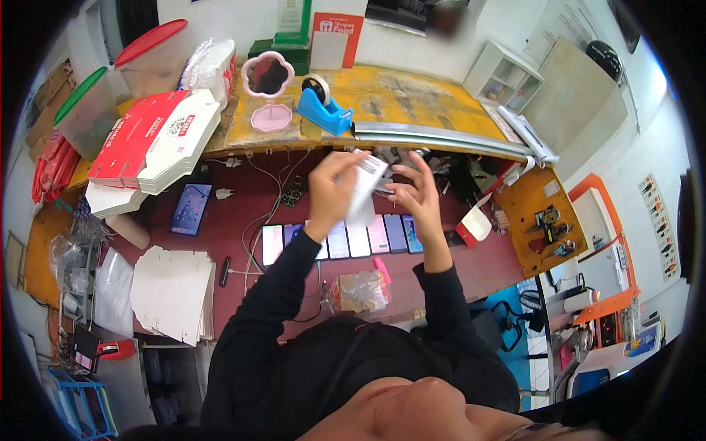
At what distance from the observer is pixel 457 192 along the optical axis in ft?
3.204

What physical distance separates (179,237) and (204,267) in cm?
25.8

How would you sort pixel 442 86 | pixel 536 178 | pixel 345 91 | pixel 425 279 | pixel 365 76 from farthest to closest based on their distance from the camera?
pixel 536 178 > pixel 442 86 > pixel 365 76 > pixel 345 91 > pixel 425 279

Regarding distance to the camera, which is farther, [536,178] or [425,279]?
[536,178]

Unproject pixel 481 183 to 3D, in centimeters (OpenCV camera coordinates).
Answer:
(67.0, -21.8, 100.1)

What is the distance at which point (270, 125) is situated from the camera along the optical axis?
18.46 inches

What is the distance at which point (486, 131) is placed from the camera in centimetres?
64.8

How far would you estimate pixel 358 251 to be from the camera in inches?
32.73

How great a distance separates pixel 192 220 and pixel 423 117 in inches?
35.99

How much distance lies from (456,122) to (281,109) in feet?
1.735

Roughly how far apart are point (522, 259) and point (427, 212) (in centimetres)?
97.3

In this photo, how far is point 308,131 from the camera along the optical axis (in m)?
0.479

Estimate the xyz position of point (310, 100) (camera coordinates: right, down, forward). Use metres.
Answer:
(-0.092, -0.285, 0.452)

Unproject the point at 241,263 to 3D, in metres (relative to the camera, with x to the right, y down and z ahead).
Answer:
(-0.382, 0.131, 0.724)

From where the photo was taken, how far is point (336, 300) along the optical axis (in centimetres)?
68.5

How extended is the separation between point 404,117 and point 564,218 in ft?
2.797

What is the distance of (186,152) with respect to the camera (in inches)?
13.06

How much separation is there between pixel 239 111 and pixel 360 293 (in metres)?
0.566

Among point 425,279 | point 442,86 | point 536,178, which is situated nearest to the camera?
point 425,279

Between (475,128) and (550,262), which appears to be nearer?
(475,128)

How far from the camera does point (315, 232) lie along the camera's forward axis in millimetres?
340

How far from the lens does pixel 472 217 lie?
0.922 meters
